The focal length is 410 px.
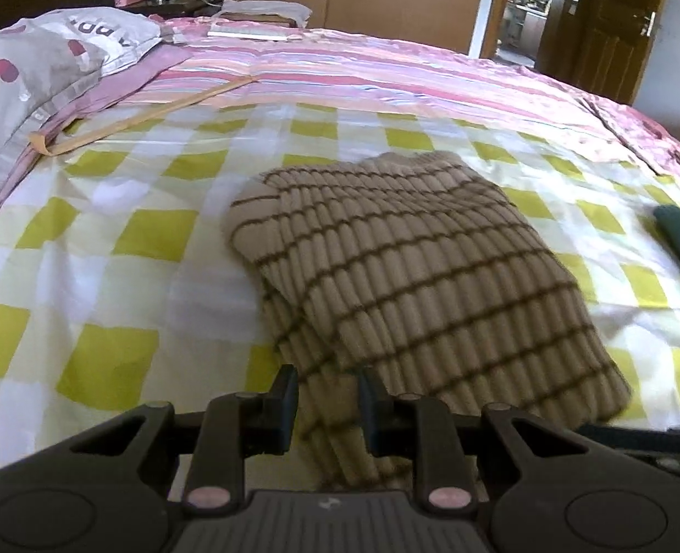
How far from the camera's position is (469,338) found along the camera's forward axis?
7.84 inches

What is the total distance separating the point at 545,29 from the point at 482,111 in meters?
3.984

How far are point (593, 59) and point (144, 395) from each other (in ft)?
10.895

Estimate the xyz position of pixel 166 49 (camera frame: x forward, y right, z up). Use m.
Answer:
(0.686, -0.347, 0.461)

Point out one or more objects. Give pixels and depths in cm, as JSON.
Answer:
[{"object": "bed", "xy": [50, 284], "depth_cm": 23.7}]

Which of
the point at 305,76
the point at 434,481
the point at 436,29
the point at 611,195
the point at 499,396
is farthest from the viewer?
the point at 436,29

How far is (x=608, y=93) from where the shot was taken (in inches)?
86.19

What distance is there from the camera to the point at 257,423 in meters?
0.094

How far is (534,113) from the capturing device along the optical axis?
0.739 m

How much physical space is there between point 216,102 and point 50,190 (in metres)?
0.309

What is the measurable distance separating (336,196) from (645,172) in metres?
0.689

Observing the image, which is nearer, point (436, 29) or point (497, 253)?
point (497, 253)

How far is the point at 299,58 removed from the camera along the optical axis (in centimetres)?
77.3

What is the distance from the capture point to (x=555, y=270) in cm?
22.4

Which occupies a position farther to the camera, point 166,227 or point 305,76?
point 305,76

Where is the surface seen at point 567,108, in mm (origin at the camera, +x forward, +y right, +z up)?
(819, 548, 404)

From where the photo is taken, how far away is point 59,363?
0.199 meters

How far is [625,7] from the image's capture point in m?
1.789
